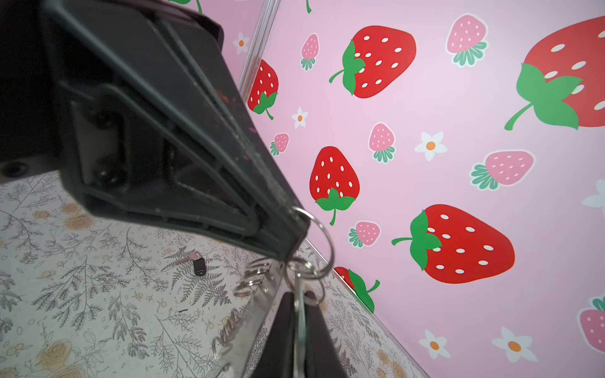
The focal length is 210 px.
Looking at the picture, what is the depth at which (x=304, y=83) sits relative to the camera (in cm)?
69.0

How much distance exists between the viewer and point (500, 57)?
41.2 cm

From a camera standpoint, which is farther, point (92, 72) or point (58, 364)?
point (58, 364)

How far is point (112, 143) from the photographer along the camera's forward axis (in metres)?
0.07

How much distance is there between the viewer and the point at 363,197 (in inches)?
23.55

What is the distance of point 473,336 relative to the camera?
46.6cm

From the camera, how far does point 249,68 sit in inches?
31.04

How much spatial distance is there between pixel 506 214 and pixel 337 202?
1.226 ft

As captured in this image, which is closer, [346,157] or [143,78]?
[143,78]

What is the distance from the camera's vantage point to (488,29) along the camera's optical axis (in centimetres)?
41.9

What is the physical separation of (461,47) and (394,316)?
2.027ft

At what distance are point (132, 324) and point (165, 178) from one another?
375 millimetres

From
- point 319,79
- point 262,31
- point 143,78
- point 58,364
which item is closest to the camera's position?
point 143,78

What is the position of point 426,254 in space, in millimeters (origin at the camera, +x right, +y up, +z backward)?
(309, -160, -512)

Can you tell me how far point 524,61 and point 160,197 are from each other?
0.61 metres

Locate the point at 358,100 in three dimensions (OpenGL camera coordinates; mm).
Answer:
(164, 217, -588)

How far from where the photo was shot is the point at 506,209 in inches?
16.62

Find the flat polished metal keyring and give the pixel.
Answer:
[252, 323]
